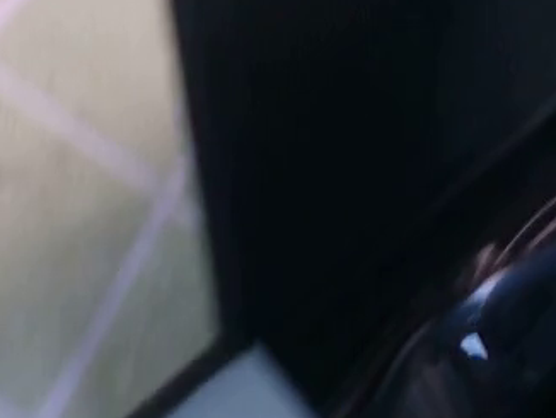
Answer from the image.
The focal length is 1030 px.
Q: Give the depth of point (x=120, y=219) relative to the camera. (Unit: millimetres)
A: 161
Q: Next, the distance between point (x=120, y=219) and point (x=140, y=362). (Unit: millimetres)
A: 24
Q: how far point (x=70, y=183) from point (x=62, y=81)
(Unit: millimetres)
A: 19
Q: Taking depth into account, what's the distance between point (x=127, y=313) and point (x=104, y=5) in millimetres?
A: 59
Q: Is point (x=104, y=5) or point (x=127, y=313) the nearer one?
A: point (x=127, y=313)
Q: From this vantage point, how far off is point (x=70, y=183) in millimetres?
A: 159
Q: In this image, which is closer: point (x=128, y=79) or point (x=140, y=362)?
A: point (x=140, y=362)
